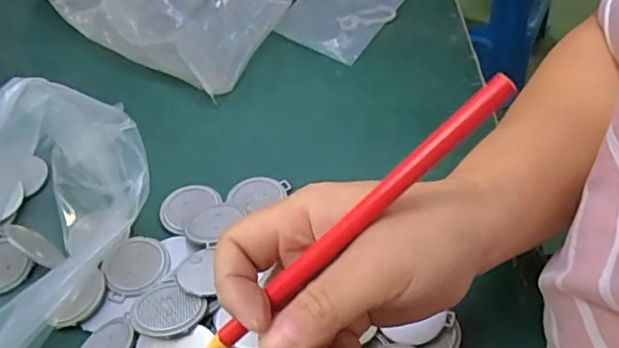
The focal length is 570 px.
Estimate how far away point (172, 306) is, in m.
0.315
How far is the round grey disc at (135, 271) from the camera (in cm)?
35.9
